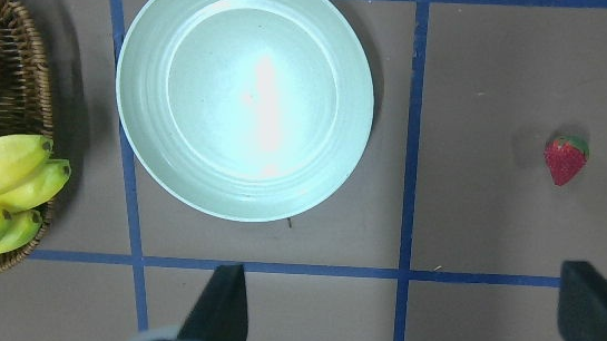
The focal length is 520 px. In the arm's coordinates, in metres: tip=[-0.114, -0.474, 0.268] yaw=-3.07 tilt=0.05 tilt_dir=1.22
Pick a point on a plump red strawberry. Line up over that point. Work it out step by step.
Plump red strawberry: pixel (567, 154)
Going straight down, the gripper lands at: (393, 110)
Error right in the picture ≈ 0.132 m
Error up in the picture ≈ -0.031 m
Picture right, in the arm's axes = (cos(yaw), sin(yaw)) = (cos(-3.07), sin(-3.07)) = (-0.997, -0.072)
Picture up, in the arm's axes = (-sin(yaw), cos(yaw)) = (0.072, -0.997)
Move = error right × picture right + error up × picture up = 0.132 × (-0.997, -0.072) + (-0.031) × (0.072, -0.997) = (-0.134, 0.021) m
Target = tip + move = (-0.114, -0.474) + (-0.134, 0.021) = (-0.248, -0.453) m
Length of the move = √((-0.134)² + 0.021²) = 0.136 m
Lined up already (within 0.02 m)? 0.136 ≥ 0.02, so no
